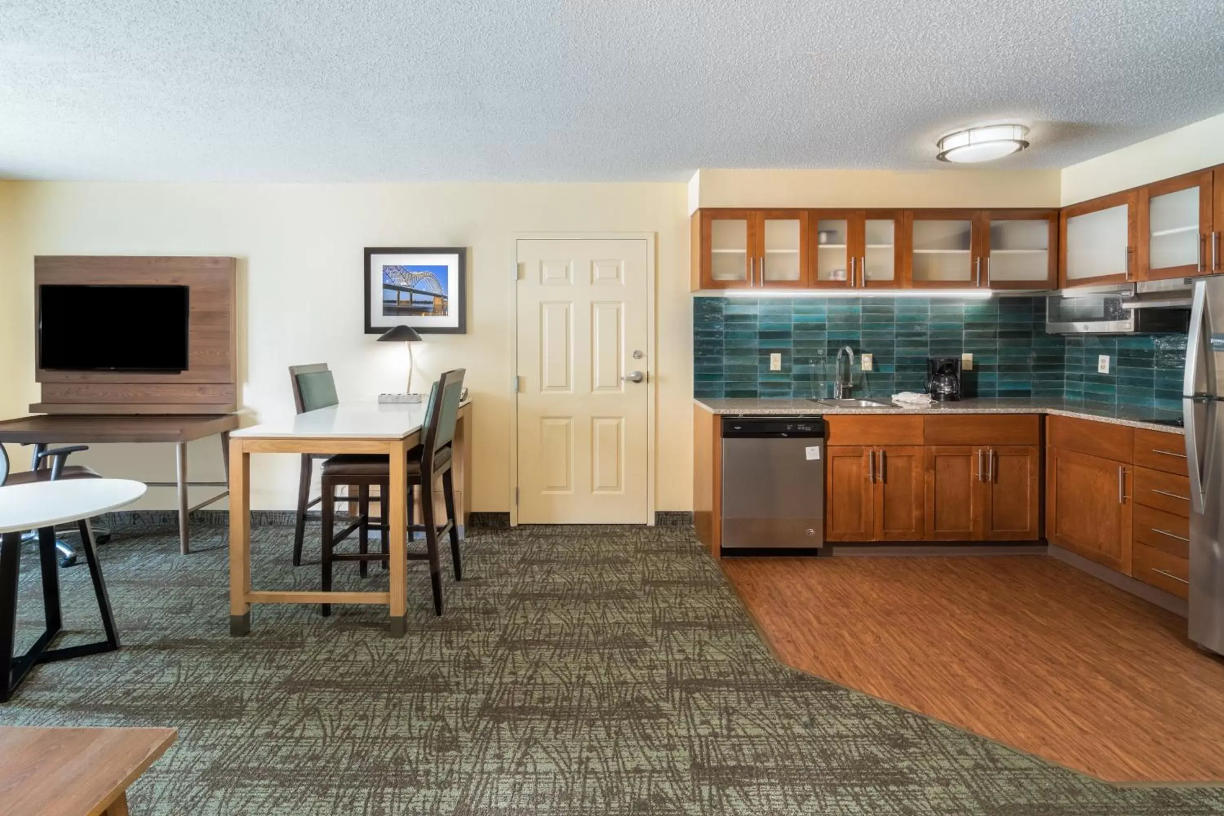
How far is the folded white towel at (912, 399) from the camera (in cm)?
419.9
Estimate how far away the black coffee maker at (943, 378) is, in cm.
439.8
